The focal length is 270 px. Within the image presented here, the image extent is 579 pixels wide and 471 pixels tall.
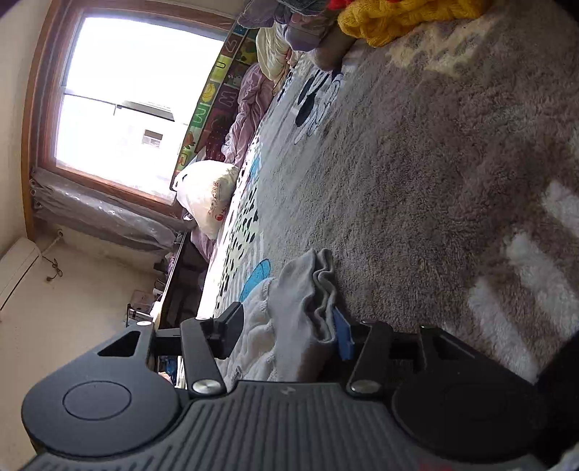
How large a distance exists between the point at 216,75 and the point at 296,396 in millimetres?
1791

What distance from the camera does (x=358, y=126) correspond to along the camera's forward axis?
207 millimetres

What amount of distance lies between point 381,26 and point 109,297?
2.48m

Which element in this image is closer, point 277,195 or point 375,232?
point 375,232

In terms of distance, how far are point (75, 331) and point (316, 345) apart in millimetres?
2293

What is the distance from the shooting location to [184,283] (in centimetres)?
238.3

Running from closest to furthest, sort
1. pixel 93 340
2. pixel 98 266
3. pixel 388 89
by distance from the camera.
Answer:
pixel 388 89 < pixel 93 340 < pixel 98 266

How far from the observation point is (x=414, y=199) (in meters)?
0.12

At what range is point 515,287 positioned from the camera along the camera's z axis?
64mm

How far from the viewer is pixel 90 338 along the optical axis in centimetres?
159.7

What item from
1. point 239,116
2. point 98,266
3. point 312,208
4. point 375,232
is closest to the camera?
point 375,232

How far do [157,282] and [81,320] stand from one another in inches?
30.21

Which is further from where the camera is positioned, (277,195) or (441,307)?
(277,195)

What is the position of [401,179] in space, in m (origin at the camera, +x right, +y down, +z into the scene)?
(0.062, -0.035, 0.133)

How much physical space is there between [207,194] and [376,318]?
47.31 inches

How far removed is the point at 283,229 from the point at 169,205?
191.0 centimetres

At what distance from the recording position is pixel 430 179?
0.368ft

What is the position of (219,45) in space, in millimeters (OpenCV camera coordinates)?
(-444, -1328, 1396)

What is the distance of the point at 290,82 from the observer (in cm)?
76.2

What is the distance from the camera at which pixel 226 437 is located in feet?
0.13

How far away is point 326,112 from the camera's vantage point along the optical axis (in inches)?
12.22

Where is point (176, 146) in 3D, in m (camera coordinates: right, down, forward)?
(-0.803, -0.714, 1.763)

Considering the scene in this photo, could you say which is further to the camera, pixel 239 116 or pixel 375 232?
pixel 239 116
